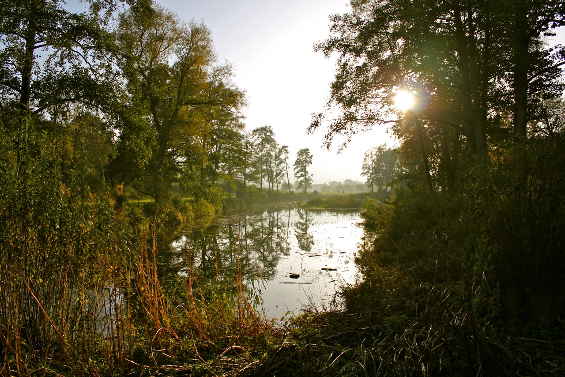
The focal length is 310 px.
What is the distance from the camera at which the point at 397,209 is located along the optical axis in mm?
13922

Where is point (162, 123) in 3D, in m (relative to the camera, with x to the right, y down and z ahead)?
(-7.71, -4.17, 19.78)

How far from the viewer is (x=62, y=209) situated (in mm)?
4062

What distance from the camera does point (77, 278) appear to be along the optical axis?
412cm

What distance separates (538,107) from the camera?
42.2 feet

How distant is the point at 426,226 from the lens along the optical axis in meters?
11.0

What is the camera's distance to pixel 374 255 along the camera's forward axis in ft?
30.3

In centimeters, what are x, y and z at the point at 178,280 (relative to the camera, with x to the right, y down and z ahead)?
(-187, 167, 557)

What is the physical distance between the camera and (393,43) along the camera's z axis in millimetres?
13148

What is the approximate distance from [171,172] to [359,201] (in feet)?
77.3

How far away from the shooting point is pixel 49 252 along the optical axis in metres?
3.96

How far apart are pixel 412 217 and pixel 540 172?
9.43m

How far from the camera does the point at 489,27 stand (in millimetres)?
10477

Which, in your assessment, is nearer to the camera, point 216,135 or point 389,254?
point 389,254

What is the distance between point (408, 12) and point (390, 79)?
2.82 metres

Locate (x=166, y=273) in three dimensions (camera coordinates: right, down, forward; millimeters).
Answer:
(-3154, 2316, 8375)

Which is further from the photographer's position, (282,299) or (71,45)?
(71,45)

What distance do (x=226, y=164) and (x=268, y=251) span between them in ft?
80.9

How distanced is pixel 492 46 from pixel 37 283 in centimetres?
1498

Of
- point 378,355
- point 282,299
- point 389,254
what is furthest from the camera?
point 389,254

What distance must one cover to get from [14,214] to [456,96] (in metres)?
16.7

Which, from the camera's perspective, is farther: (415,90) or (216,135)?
(216,135)

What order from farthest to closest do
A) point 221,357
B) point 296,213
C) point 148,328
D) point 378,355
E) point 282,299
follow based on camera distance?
point 296,213 > point 282,299 > point 148,328 > point 221,357 > point 378,355
